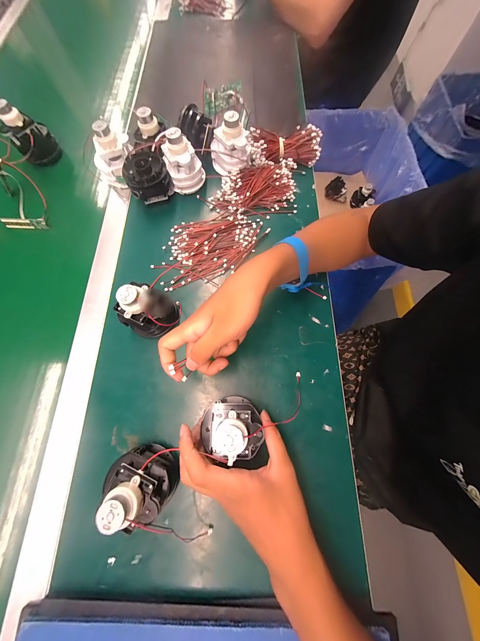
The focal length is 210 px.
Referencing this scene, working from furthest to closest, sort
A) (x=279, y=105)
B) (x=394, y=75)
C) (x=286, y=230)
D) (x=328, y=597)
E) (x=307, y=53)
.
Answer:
(x=394, y=75) > (x=307, y=53) > (x=279, y=105) > (x=286, y=230) > (x=328, y=597)

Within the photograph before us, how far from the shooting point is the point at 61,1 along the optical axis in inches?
39.26

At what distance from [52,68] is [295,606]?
1682 millimetres

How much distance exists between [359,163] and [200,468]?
1166 millimetres

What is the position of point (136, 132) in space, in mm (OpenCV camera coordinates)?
(-176, -319, 358)

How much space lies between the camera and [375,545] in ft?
2.86

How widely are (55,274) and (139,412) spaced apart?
90.6 centimetres

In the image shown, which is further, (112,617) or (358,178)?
(358,178)

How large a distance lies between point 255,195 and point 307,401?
0.35 metres

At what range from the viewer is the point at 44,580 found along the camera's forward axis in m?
0.23

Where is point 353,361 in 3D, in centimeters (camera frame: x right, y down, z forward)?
(21.9, 7.9, 40.7)

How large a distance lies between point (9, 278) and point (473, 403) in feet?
4.26

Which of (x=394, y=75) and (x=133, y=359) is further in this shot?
(x=394, y=75)

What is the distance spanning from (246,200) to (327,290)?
208mm

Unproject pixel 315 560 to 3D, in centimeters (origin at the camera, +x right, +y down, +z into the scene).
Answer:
(6.8, 21.4, 18.9)

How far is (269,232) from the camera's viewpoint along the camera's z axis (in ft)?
1.19

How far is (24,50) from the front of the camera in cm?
81.6

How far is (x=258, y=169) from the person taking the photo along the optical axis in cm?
37.8

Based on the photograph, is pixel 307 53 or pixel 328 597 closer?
pixel 328 597

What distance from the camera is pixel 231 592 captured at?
225mm

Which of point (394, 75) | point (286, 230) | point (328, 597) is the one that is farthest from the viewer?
point (394, 75)

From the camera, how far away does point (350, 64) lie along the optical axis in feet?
2.49

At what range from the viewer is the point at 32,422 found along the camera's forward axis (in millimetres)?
284
